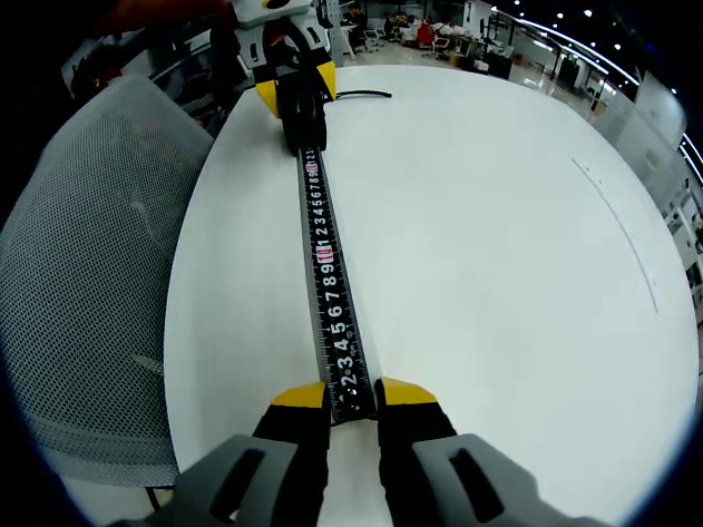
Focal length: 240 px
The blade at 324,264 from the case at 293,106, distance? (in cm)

about 16.5 centimeters

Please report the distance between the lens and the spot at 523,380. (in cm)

about 11.6 centimeters

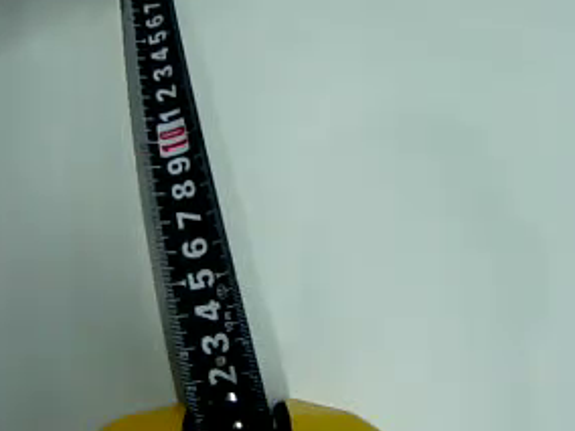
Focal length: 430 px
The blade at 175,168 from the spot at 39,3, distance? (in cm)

about 14.4 centimeters

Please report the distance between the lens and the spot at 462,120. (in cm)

about 17.3 centimeters

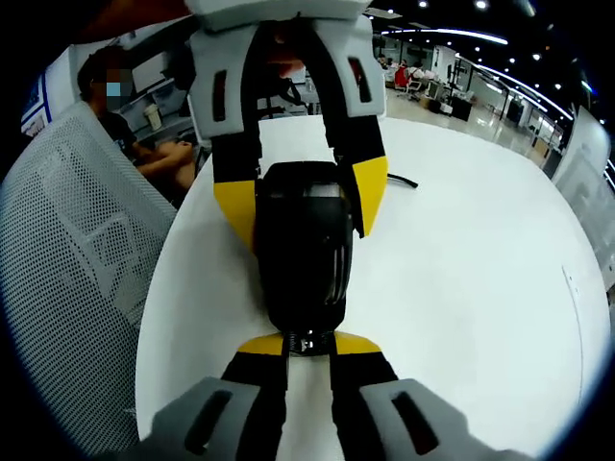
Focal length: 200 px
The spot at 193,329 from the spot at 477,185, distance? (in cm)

about 40.6 centimeters

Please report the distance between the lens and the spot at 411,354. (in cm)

about 11.3 centimeters

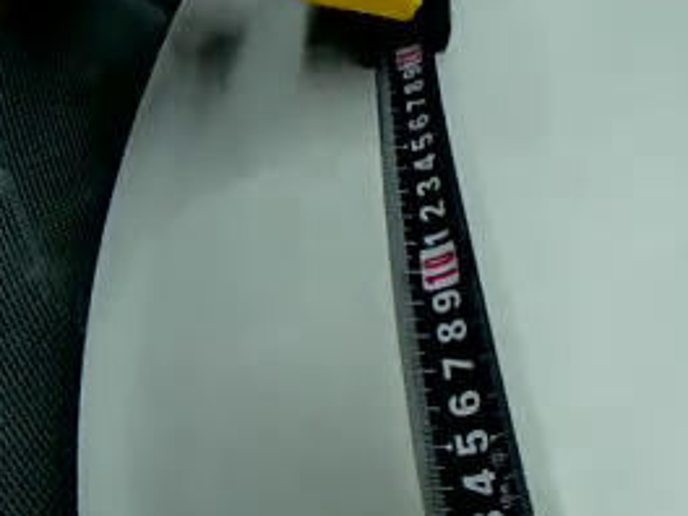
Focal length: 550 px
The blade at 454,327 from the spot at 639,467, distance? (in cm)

about 6.2 centimeters

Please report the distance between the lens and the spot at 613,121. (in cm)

about 17.8 centimeters

